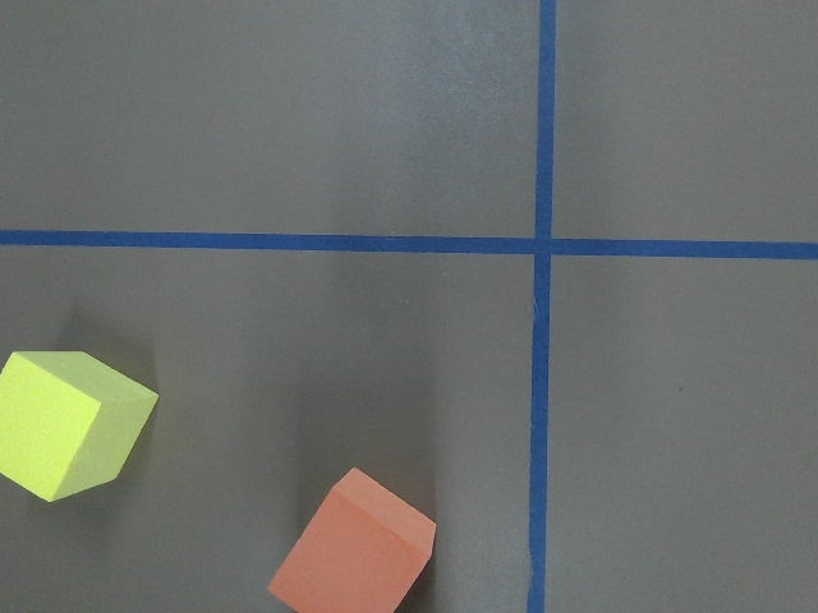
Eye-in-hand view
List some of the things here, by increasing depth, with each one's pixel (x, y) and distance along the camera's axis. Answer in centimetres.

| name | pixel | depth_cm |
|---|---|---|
| orange cube | [363, 549] | 29.7 |
| yellow cube | [70, 422] | 32.1 |

